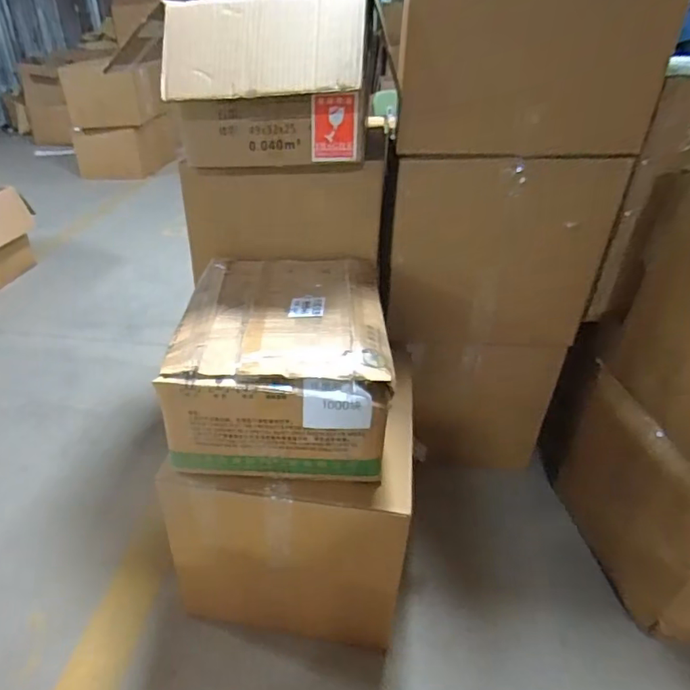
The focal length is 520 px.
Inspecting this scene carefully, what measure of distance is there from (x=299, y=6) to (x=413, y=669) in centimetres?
117.0

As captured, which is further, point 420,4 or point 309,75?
point 420,4

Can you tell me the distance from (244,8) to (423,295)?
2.123ft

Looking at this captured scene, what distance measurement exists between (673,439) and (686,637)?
39.9cm

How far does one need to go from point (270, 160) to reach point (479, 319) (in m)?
0.578

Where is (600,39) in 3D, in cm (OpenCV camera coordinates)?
(39.9, -48.3, 99.8)

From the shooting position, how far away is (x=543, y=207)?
113.9 cm

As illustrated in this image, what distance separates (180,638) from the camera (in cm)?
98.9

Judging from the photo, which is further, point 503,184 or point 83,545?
point 83,545

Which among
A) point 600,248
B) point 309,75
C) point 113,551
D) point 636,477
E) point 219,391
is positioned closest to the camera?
point 219,391

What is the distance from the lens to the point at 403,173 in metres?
1.131

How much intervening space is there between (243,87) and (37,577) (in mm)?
1194

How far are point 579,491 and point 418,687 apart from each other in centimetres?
60.7

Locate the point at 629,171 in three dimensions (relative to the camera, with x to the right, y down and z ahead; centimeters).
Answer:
(51.4, -30.9, 111.8)

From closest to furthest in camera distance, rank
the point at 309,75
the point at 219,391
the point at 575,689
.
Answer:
the point at 219,391 → the point at 309,75 → the point at 575,689

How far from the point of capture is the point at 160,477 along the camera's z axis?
84.0cm

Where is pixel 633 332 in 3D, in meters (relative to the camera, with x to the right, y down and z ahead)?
(0.542, -0.010, 1.110)

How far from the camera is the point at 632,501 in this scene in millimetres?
1098

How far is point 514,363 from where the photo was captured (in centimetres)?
128.4

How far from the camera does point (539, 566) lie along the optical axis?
1183mm

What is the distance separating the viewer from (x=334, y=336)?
0.839 metres

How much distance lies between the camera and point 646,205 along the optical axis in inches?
45.20

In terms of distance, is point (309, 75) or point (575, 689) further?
point (575, 689)
